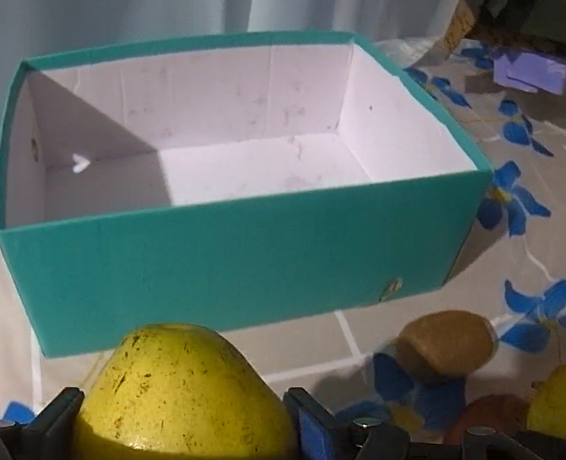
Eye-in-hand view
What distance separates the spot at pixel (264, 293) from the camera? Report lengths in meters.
0.31 m
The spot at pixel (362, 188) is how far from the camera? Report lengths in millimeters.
270 mm
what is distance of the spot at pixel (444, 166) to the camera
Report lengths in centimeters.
36 cm
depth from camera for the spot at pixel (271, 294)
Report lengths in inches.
12 in
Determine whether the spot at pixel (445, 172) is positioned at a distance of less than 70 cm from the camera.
yes
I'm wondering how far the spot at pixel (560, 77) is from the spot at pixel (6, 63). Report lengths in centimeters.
55 cm
